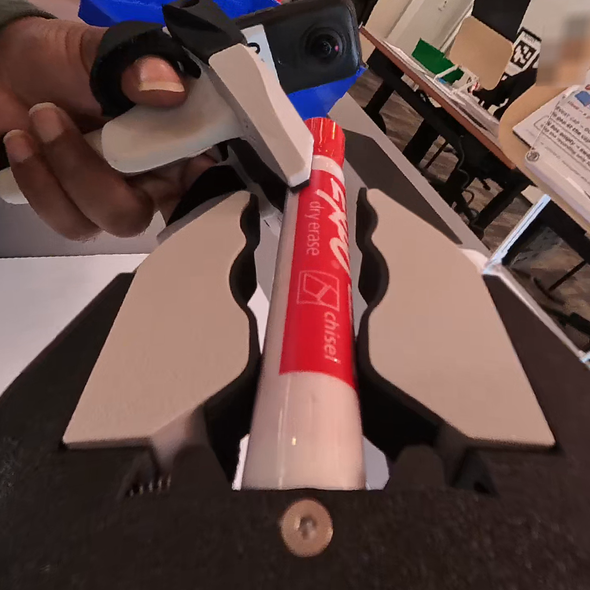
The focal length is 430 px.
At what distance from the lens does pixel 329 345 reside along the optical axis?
76 mm

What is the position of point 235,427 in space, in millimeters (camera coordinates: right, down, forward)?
(-10, 21, 79)

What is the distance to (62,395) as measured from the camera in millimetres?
73

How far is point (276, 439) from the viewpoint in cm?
6.6

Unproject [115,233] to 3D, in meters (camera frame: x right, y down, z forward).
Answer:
(-0.076, -0.028, 0.184)

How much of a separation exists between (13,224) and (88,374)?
0.224 m

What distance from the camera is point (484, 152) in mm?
1753

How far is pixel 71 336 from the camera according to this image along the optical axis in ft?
0.271

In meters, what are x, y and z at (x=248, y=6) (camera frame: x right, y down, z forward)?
(-0.069, -0.432, 0.583)

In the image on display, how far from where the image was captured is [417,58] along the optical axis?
2.338 metres

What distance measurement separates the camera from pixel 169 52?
135 mm

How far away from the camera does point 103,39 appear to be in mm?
137

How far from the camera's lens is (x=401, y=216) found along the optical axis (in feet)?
0.359

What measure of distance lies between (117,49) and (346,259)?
0.106m
